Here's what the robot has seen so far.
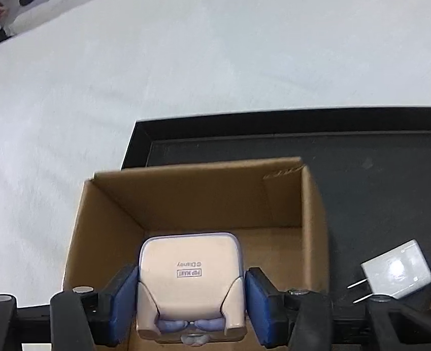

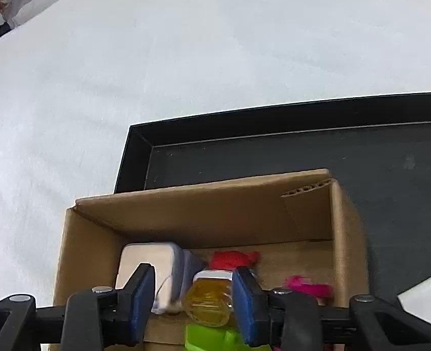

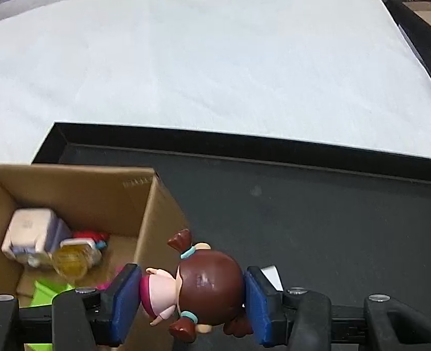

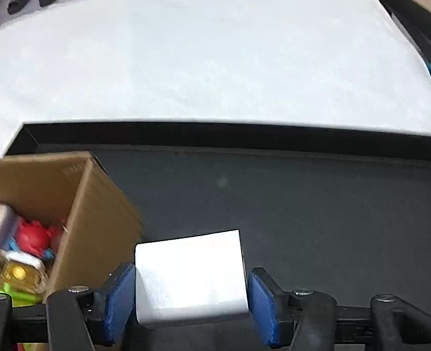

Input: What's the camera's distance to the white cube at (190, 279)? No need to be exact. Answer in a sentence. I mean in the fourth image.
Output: The estimated depth of the white cube at (190, 279) from the camera is 0.13 m.
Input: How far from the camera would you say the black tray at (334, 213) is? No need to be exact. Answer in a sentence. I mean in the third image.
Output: The depth of the black tray at (334, 213) is 0.31 m.
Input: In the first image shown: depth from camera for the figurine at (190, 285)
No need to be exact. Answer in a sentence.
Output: The depth at the figurine at (190, 285) is 0.12 m.
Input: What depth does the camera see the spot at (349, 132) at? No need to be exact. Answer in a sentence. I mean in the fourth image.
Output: The camera is separated from the spot at (349, 132) by 0.28 m.
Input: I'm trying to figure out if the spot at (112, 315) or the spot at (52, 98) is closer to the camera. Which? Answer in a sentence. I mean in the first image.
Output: Looking at the spot at (112, 315) and the spot at (52, 98), what sits nearer the lens is the spot at (112, 315).
